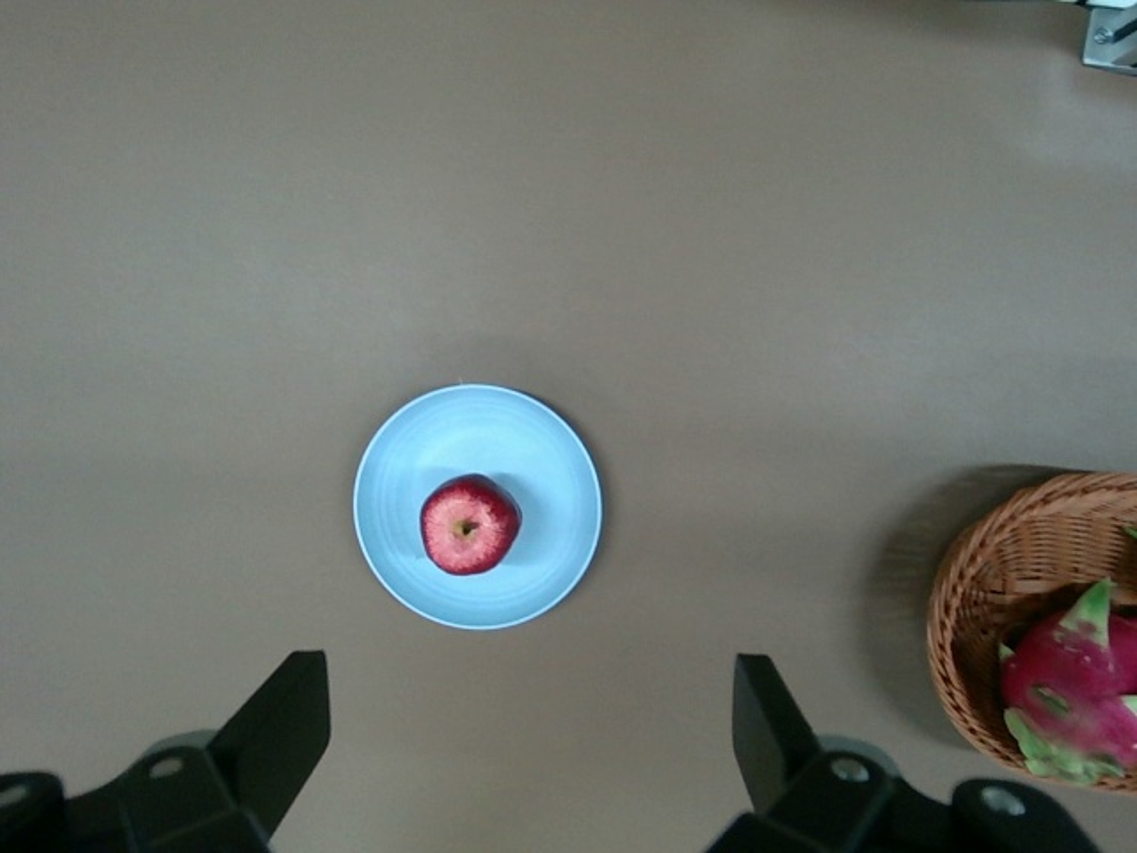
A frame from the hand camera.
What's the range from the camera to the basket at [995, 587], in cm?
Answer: 55.8 centimetres
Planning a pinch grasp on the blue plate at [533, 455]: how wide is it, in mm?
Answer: 200 millimetres
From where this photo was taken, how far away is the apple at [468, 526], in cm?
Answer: 49.5 centimetres
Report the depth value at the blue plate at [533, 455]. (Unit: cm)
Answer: 56.3 centimetres
